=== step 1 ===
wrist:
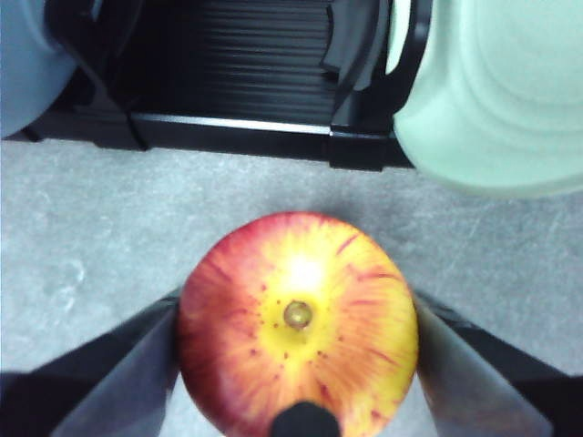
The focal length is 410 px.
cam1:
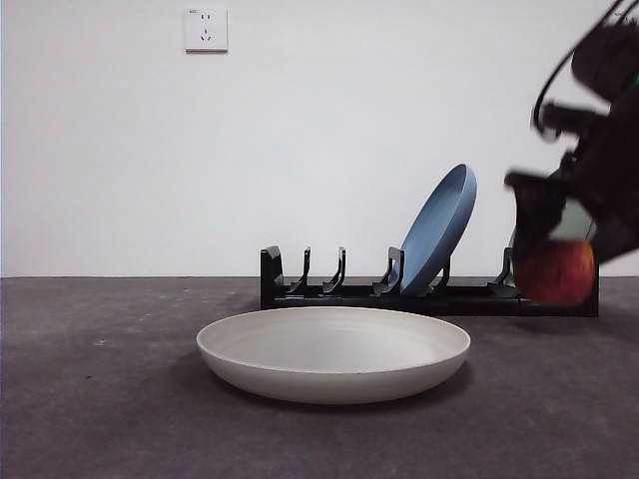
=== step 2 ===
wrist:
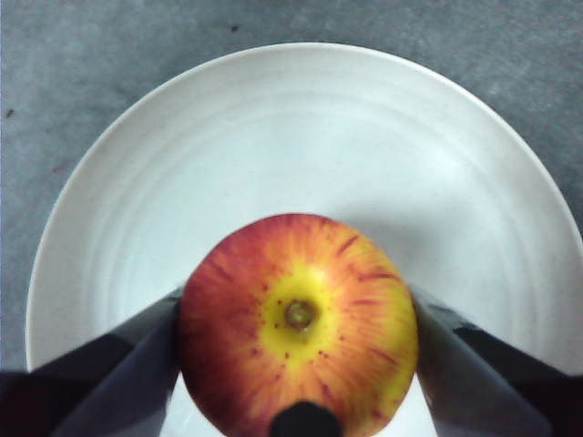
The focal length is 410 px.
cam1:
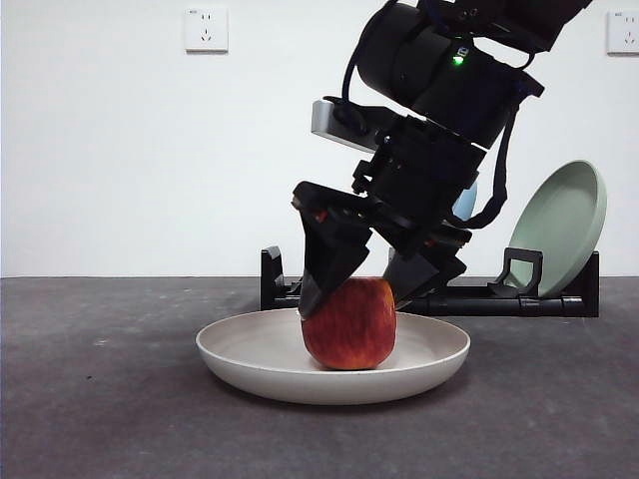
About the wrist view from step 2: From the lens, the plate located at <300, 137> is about 7 inches away.
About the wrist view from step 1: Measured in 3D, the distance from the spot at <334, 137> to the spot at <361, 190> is 1 inch.
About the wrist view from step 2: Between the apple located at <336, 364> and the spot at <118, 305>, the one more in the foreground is the apple located at <336, 364>.
